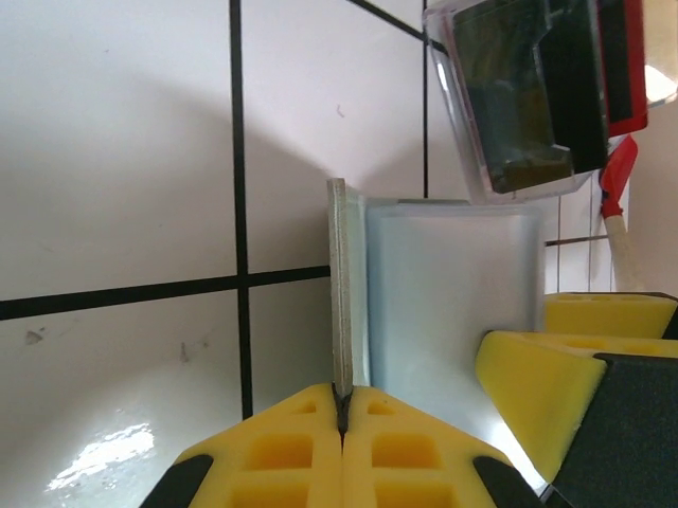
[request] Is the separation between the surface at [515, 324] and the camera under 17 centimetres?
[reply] Yep
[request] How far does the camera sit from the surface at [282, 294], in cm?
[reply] 13.5 centimetres
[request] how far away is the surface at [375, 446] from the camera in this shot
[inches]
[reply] 2.7 inches
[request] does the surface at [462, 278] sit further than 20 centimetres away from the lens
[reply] Nope
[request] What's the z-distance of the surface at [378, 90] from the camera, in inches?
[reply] 6.5 inches
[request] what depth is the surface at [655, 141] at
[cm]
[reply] 56.3 centimetres
